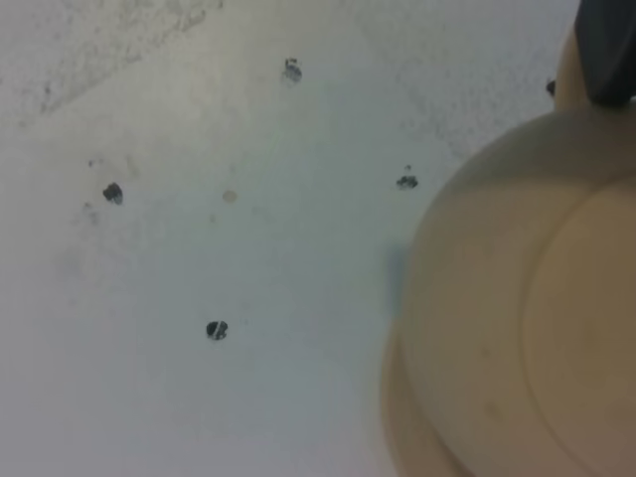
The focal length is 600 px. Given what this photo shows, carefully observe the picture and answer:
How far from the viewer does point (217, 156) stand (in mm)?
211

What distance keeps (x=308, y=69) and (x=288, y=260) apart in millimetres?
67

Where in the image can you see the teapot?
(517,329)

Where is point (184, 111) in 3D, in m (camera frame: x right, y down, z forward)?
(-0.048, -0.045, 0.209)

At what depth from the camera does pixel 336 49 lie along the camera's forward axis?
8.10 inches

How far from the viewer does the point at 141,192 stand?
0.213m

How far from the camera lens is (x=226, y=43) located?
0.676ft

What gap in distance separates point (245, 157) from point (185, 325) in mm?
65

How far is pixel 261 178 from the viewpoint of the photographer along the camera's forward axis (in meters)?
0.212

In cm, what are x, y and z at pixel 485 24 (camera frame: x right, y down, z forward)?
(5.5, -7.4, 20.6)

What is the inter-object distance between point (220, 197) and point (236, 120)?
2.7 centimetres

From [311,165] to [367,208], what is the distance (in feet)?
0.082

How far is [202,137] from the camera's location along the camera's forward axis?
0.210 m

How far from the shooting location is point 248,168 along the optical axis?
0.212m

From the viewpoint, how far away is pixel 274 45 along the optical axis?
0.677ft
